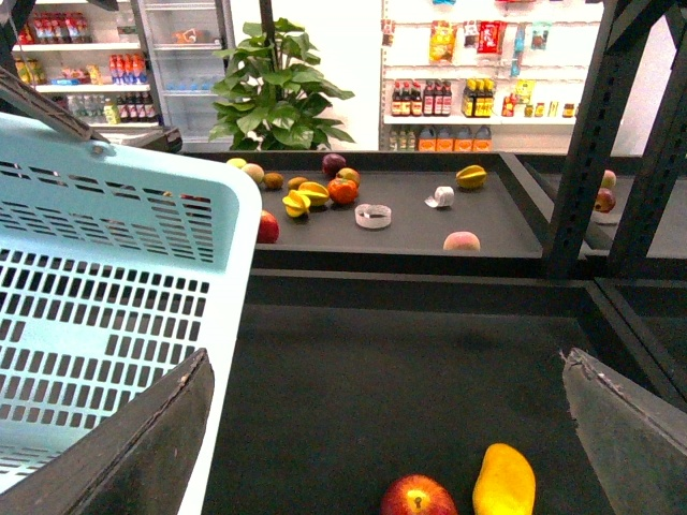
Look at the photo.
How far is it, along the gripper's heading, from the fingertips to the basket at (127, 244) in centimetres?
30.1 centimeters
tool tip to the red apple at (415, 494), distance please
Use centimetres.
41.5 centimeters
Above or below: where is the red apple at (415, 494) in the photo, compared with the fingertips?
below
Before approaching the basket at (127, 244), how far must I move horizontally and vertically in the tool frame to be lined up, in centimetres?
22.6 centimeters left and 12.7 centimeters down
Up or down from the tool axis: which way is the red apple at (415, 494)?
down
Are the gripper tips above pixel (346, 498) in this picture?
yes
